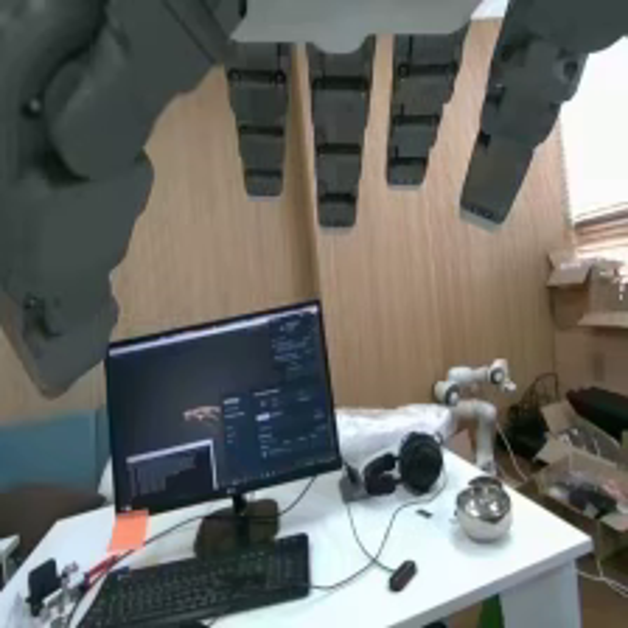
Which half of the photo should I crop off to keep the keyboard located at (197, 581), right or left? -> right
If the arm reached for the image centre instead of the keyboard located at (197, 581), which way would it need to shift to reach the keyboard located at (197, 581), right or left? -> left
